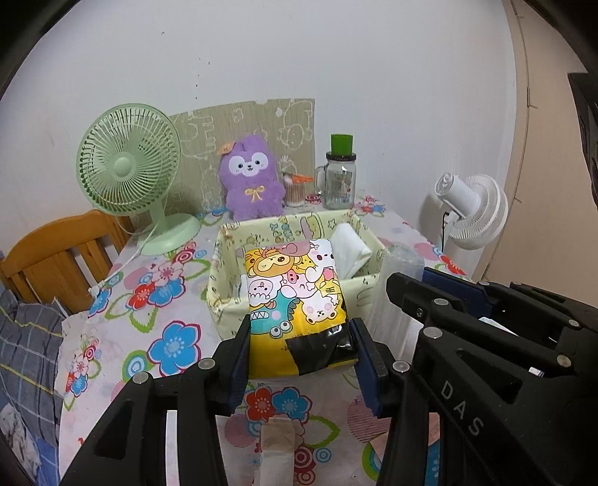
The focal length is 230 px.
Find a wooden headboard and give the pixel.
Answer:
(56, 254)

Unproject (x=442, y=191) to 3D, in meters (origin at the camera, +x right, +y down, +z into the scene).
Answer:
(0.452, -0.224, 0.614)

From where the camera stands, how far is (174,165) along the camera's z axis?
34.4cm

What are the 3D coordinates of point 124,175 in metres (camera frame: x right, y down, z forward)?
(-0.297, -0.144, 0.281)

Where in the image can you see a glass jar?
(340, 180)

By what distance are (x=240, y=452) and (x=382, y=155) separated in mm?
763

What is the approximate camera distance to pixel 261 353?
0.303 ft

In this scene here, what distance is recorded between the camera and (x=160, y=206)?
17.09 inches

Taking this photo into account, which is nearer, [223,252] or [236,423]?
[236,423]

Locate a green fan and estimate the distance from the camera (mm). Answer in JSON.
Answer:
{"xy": [127, 161], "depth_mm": 271}

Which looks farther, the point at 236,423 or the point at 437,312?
the point at 236,423

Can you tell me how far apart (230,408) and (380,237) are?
44.0 cm

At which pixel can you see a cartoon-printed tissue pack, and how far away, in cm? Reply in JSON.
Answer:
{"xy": [295, 292], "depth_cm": 11.1}

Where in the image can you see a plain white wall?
(299, 56)

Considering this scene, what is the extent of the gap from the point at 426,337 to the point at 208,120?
0.60 meters

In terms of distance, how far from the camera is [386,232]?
46.3 cm

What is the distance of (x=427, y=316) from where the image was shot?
85 mm

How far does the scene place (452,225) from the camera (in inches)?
26.12

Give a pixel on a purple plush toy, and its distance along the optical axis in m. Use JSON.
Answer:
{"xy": [250, 176], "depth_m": 0.468}

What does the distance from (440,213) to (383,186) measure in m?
0.35

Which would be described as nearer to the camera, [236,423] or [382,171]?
[236,423]

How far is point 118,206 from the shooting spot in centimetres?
31.3

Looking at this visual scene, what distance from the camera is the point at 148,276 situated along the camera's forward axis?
36.8 centimetres
